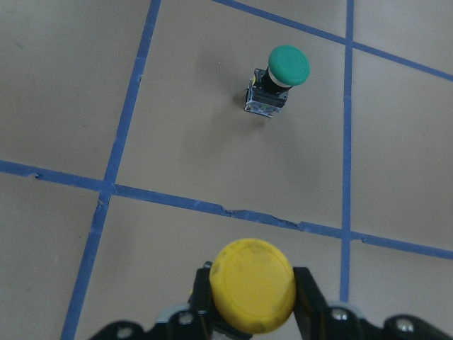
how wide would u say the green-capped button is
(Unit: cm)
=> 3.8
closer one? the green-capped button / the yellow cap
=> yellow cap
